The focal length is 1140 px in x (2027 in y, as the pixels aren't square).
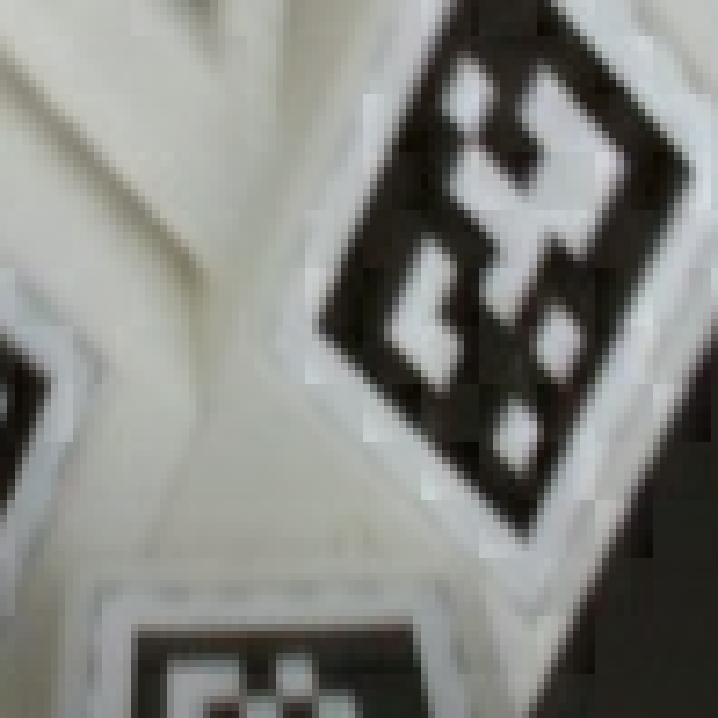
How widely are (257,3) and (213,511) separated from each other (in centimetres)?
2.0

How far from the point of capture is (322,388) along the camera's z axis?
3.12 inches

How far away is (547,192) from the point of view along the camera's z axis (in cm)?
7.9

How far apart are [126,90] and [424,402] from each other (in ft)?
0.078

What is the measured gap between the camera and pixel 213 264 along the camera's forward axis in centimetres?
8.1

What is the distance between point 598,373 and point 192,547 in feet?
0.096

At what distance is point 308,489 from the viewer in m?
0.081

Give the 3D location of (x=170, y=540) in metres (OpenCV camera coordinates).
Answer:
(-0.013, 0.007, 0.080)

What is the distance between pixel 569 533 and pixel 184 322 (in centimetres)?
2.9

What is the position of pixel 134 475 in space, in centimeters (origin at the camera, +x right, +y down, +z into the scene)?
(-1.5, 0.5, 7.8)

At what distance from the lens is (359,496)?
0.081 m

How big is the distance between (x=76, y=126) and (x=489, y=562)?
3.4 centimetres

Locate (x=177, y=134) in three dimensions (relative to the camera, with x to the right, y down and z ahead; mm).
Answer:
(-13, -9, 78)

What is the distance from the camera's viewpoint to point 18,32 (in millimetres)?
74

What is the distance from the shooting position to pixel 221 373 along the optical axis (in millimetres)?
78

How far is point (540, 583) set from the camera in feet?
0.281

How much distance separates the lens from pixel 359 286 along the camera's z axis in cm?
7.8
